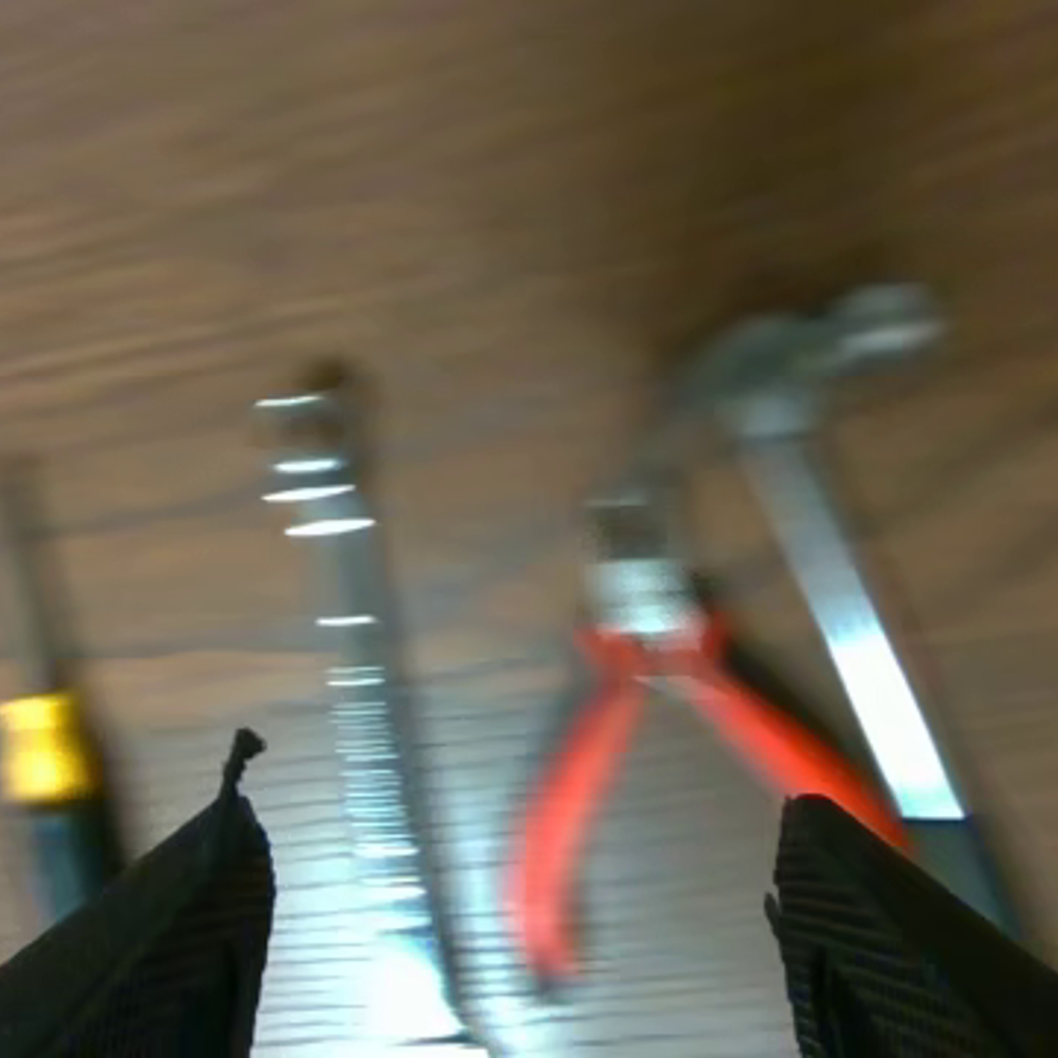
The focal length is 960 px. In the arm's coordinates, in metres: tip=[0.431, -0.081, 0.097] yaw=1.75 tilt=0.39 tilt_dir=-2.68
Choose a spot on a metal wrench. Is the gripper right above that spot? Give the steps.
Metal wrench: pixel (412, 1003)
Spot straight below the gripper: (576, 666)
Gap right in the picture ≈ -0.035 m
Gap up in the picture ≈ -0.078 m
Picture right, in the arm's axes = (cos(yaw), sin(yaw)) = (cos(1.75), sin(1.75)) = (-0.178, 0.984)
Picture up, in the arm's axes = (-sin(yaw), cos(yaw)) = (-0.984, -0.178)
Move = gap right × picture right + gap up × picture up = -0.035 × (-0.178, 0.984) + (-0.078) × (-0.984, -0.178) = (0.083, -0.021) m
New position = tip + move = (0.431, -0.081) + (0.083, -0.021) = (0.514, -0.102) m
Length of the move = √(0.083² + (-0.021)²) = 0.086 m
Lined up (within 0.02 m)? 0.086 ≥ 0.02, so no
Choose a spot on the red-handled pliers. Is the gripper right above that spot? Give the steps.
Red-handled pliers: pixel (653, 642)
Spot straight below the gripper: (576, 666)
Gap right in the picture ≈ 0.016 m
Gap up in the picture ≈ 0.006 m
Picture right, in the arm's axes = (cos(yaw), sin(yaw)) = (cos(1.75), sin(1.75)) = (-0.178, 0.984)
Picture up, in the arm's axes = (-sin(yaw), cos(yaw)) = (-0.984, -0.178)
Move = gap right × picture right + gap up × picture up = 0.016 × (-0.178, 0.984) + 0.006 × (-0.984, -0.178) = (-0.009, 0.015) m
New position = tip + move = (0.431, -0.081) + (-0.009, 0.015) = (0.422, -0.066) m
Length of the move = √((-0.009)² + 0.015²) = 0.017 m
Lined up (within 0.02 m)? 0.017 < 0.02, so yes
